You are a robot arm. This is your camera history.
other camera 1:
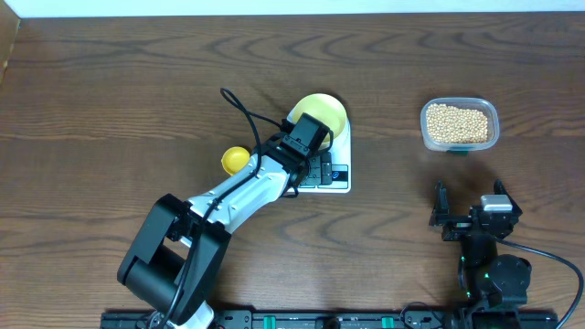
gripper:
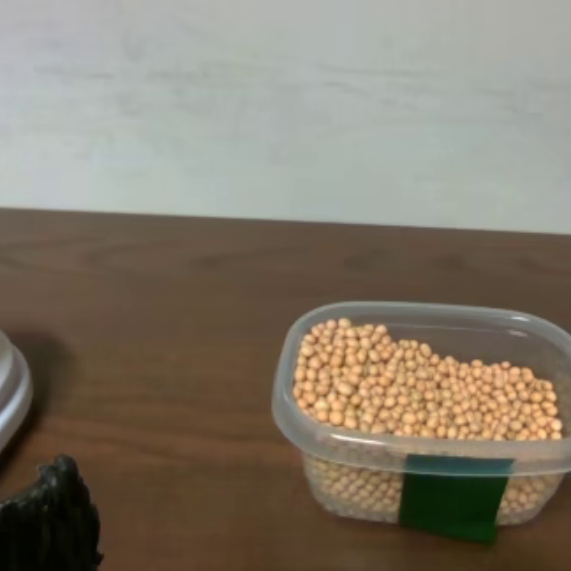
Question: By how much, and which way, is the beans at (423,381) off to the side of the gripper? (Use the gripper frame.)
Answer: 3.0 centimeters to the right to line up with the beans at (423,381).

